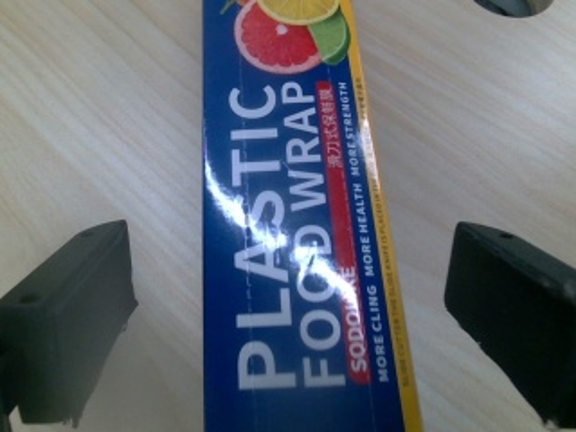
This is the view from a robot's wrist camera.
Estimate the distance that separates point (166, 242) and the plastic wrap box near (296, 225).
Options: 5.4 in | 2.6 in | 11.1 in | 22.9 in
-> 2.6 in
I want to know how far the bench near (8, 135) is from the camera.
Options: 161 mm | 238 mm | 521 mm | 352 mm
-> 161 mm
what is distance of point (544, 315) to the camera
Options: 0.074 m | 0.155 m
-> 0.074 m
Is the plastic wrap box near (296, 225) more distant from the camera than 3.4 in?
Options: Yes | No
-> Yes
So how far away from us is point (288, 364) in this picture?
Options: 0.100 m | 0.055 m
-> 0.100 m
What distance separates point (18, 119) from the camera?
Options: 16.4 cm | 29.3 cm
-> 16.4 cm
